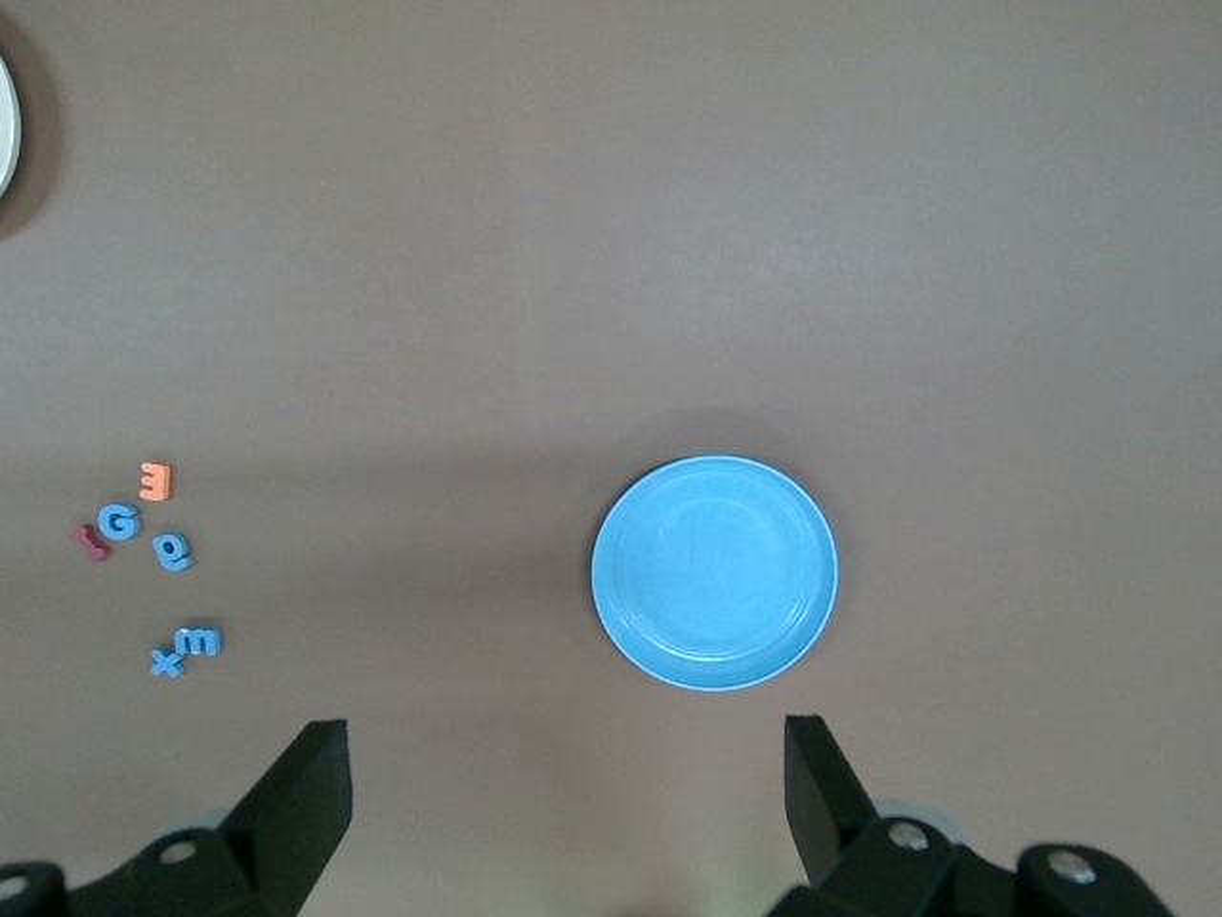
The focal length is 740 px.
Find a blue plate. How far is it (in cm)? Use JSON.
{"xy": [715, 574], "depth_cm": 61.5}
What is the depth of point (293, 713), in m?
0.655
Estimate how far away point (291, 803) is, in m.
0.121
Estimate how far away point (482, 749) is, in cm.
65.3
